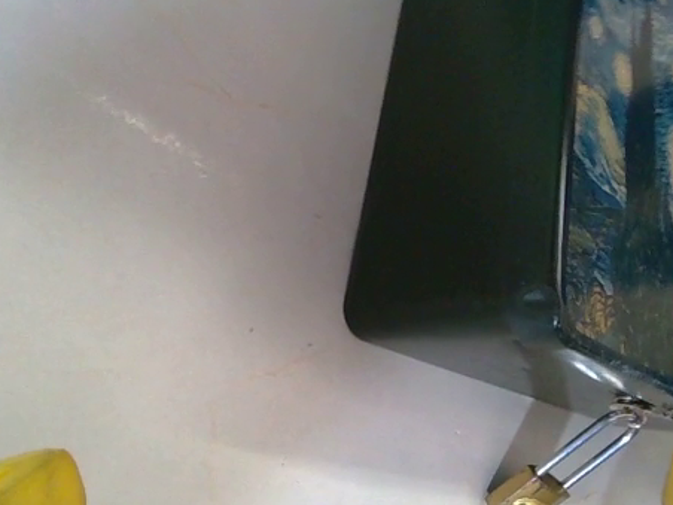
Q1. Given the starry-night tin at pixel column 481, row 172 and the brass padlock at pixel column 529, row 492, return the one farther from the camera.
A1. the brass padlock

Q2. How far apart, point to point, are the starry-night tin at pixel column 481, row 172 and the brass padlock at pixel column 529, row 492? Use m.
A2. 0.145 meters

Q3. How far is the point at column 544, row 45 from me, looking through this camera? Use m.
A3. 0.179 meters

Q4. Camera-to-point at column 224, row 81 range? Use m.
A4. 0.193 meters

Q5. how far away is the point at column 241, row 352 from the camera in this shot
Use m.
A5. 0.185 meters

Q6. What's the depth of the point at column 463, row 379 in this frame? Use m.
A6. 0.254 meters

